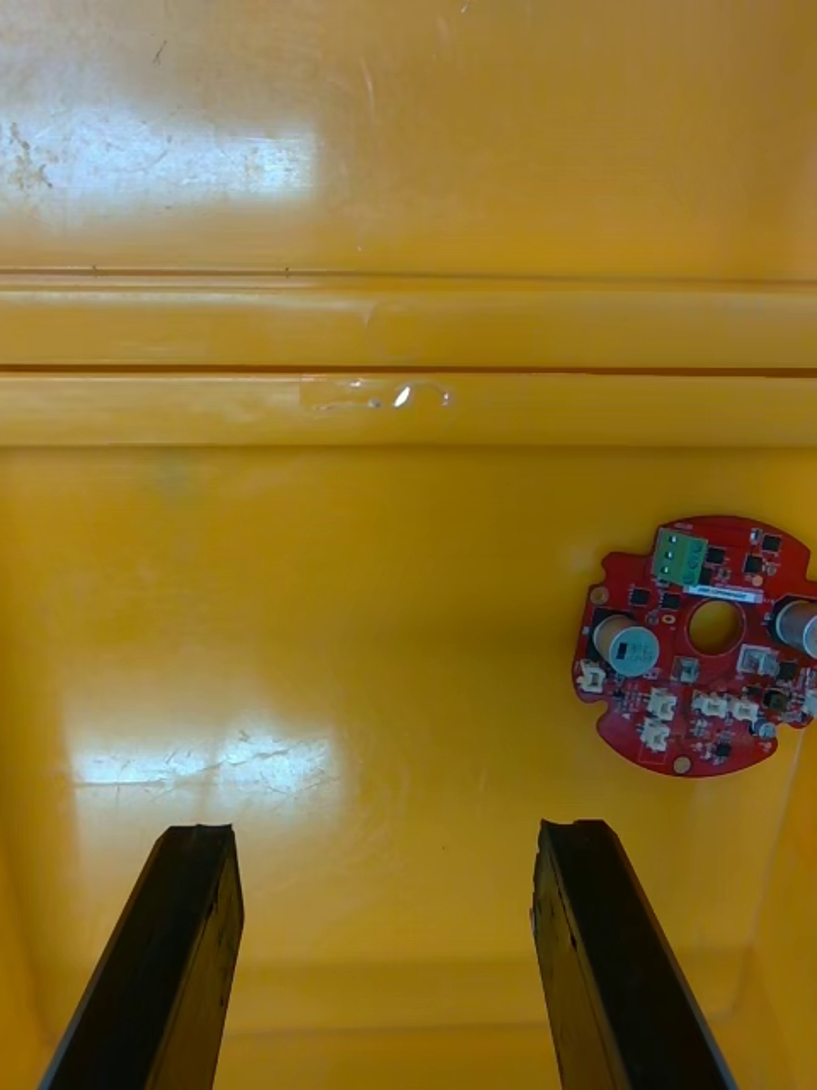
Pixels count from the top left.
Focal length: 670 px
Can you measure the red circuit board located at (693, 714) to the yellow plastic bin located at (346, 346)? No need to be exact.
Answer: 175mm
